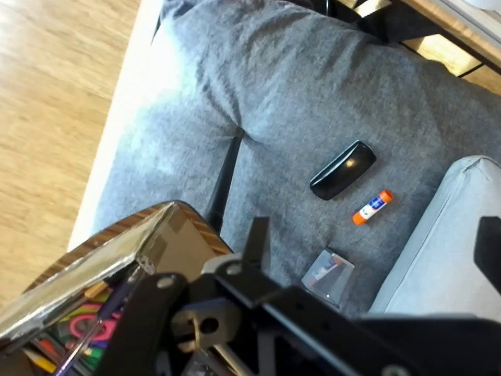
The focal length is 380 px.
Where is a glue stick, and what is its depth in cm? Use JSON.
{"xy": [372, 207], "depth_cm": 85.0}
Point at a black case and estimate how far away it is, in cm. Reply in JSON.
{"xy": [343, 169], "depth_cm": 81.7}
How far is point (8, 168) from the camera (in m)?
1.24
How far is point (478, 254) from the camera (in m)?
0.16
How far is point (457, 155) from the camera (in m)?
0.87
